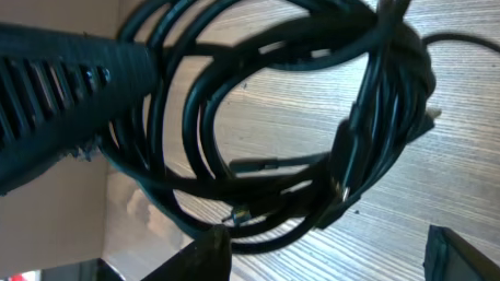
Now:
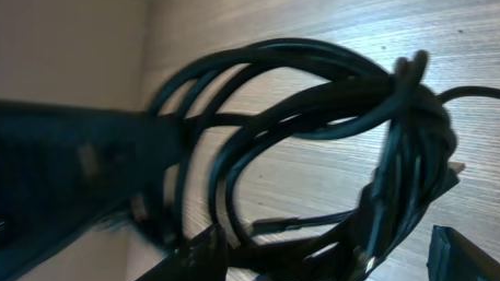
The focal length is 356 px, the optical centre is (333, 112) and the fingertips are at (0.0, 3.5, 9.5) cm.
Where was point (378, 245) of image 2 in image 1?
[352, 177]
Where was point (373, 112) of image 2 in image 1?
[354, 44]
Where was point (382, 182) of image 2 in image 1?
[360, 114]
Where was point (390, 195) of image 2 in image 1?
[367, 128]
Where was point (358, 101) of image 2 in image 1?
[339, 33]
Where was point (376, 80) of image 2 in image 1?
[359, 13]
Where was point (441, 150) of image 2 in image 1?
[419, 90]
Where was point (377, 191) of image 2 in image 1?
[355, 123]
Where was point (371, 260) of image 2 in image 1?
[345, 192]
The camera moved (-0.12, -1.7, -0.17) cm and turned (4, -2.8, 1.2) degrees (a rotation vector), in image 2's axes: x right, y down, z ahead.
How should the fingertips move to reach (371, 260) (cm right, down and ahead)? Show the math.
Match in image 1: (345, 192)
Lens distortion: small
Corrected for the turn = (345, 192) rotated by (-4, 2.8, -1.2) degrees = (365, 218)
Shift in y = 218 - 260 = -42 px
Pixels from centre = 218 - 112 = 106 px
Depth = (focal length * move down - pixels from centre * move ahead) / shift = (356 * (-1.7) - 106 * (-0.17)) / (-42) = (-605.2 - (-18.02)) / (-42) = -587.18 / (-42) = 14.0 cm
Right of the camera = (x - centre x) * depth / focal length = (371 - 333) * 14.0 / 356 = 1.5 cm
Down from the camera = (y - centre y) * depth / focal length = (260 - 112) * 14.0 / 356 = 5.8 cm
From the fingertips = (right, down, depth) - fingertips = (1.5, 5.8, 14.0) - (0.0, 3.5, 9.5) = (1.5, 2.3, 4.5) cm
Between the fingers? no
